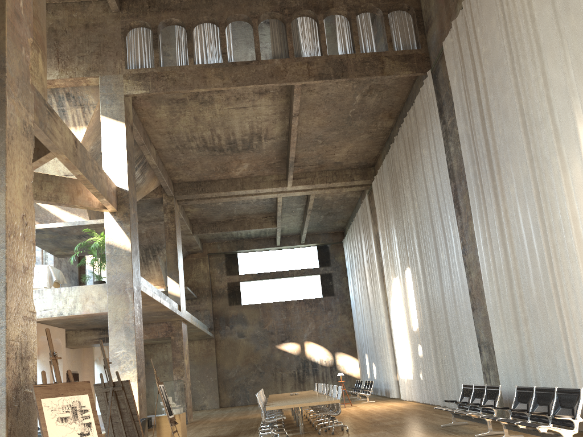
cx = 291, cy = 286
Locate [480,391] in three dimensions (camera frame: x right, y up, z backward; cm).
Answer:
(365, -204, -964)

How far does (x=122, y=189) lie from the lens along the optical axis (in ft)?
40.2

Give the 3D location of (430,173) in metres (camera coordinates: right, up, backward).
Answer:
(3.71, 3.01, -13.35)

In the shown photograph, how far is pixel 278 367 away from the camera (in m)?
28.2

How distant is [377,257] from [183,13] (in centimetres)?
1167

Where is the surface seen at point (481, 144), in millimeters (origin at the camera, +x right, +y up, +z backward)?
(3929, 2926, -10353)

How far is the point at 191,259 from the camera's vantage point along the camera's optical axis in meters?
28.8

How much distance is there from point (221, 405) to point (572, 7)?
24.5m

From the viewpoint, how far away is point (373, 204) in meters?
21.1

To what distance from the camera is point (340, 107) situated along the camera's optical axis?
1552cm

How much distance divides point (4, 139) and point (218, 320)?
77.6 ft

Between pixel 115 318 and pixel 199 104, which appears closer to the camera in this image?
pixel 115 318

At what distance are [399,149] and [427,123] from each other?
269 cm

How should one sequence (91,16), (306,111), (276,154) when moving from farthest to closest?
(276,154), (306,111), (91,16)

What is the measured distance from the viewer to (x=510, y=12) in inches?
345

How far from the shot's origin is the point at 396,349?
61.7 feet

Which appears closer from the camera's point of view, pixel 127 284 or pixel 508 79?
pixel 508 79

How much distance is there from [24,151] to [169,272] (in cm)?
1391

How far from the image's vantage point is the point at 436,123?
12676 mm

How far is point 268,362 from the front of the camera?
1111 inches

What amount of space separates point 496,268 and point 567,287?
7.88 feet

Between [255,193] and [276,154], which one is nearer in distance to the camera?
[276,154]

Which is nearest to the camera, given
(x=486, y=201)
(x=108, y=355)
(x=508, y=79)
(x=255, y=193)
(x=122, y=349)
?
(x=508, y=79)
